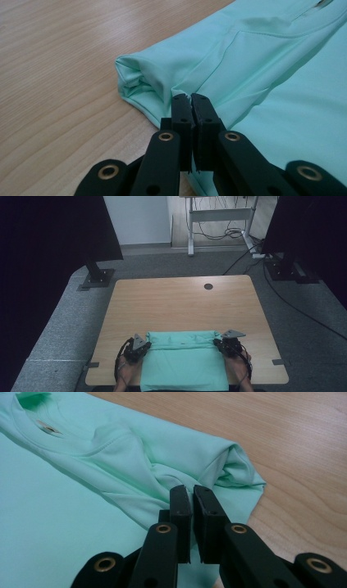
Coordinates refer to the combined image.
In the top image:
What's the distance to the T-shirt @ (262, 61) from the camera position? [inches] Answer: around 5.1 inches
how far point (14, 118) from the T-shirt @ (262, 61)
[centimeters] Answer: around 19.4 centimeters
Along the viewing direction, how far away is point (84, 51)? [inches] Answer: around 6.7 inches
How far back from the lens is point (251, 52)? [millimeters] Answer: around 133 millimeters
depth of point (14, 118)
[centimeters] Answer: around 13.8 centimeters
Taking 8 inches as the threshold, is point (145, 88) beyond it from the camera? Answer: no
